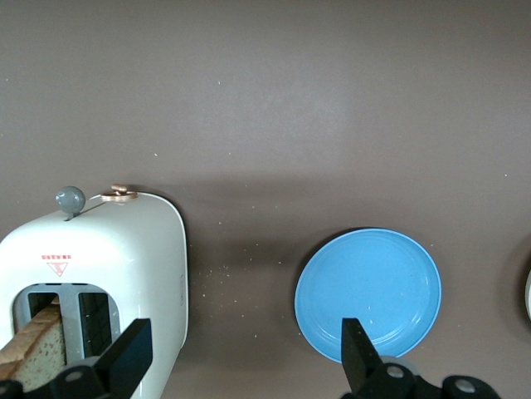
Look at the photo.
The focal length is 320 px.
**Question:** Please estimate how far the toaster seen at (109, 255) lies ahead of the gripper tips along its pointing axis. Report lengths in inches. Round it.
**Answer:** 4 inches.

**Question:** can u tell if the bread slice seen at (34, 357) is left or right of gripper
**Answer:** Left.

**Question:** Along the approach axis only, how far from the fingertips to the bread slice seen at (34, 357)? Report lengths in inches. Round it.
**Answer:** 3 inches.

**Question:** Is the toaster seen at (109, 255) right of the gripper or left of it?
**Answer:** Left.

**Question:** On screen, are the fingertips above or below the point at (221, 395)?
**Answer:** Above.

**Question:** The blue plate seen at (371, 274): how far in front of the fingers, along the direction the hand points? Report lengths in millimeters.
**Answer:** 274 millimeters.

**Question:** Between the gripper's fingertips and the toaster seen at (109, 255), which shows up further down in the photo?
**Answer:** The gripper's fingertips.

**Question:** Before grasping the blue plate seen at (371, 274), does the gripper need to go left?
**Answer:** Nope.

